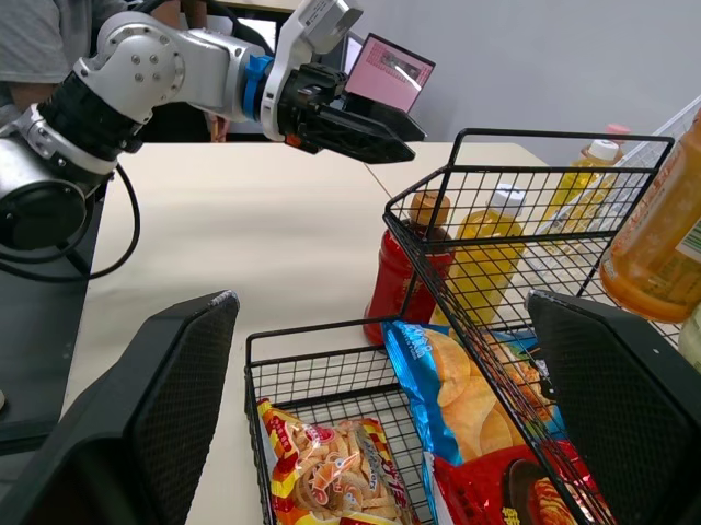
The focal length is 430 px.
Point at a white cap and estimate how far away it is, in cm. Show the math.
Pixel: (507, 199)
Edge pixels: (493, 192), (522, 206)
Apparent size = sqrt((522 - 493)^2 + (206 - 192)^2) = 32 px
Physical size: about 2.5 cm
Distance from the camera = focal length * physical size / apparent size = 430 * 2.5 / 32 = 33.6 cm
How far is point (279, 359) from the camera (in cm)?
30.3
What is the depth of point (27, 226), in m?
0.278
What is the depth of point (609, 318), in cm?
7.5
